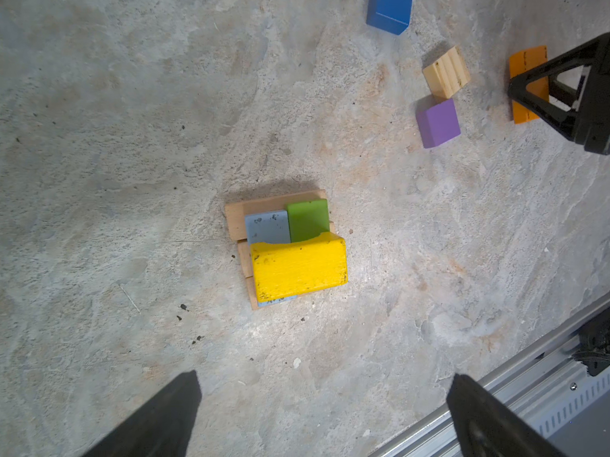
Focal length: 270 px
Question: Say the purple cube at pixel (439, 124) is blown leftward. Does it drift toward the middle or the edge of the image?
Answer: the middle

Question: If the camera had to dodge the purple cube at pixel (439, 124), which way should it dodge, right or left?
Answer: left

